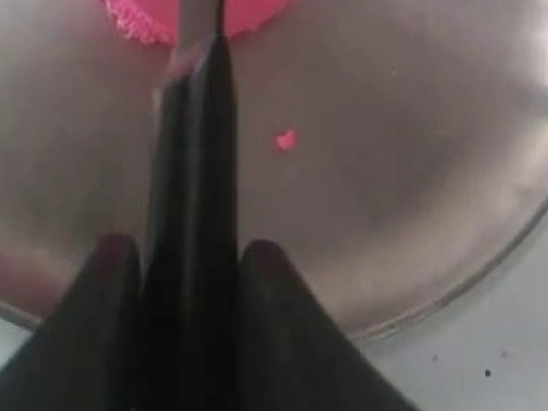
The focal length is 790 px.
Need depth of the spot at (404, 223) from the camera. 24.4 cm.
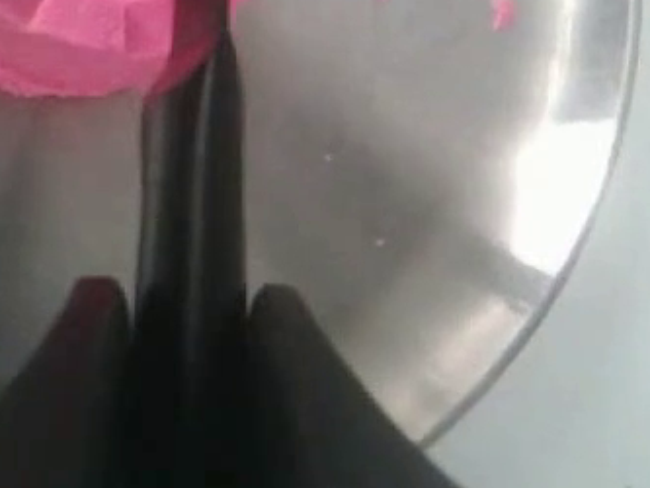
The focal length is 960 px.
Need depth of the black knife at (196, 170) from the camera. 12.0 cm.
